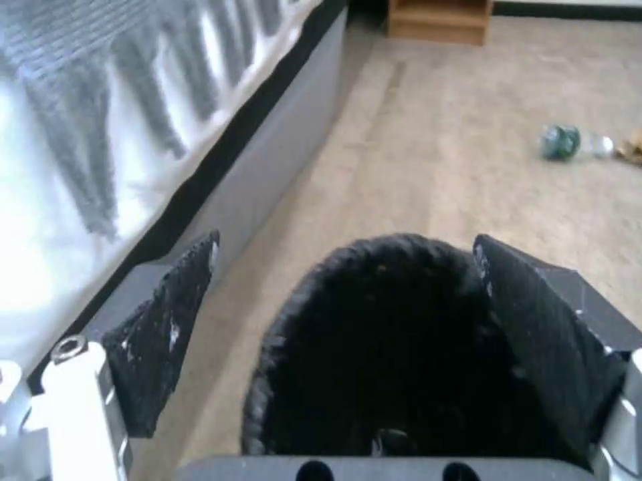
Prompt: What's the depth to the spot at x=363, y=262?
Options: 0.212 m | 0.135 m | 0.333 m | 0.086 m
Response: 0.333 m

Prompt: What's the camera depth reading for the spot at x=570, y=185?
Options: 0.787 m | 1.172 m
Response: 0.787 m

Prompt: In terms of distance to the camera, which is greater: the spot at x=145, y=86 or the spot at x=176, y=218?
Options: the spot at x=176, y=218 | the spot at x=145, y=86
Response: the spot at x=176, y=218

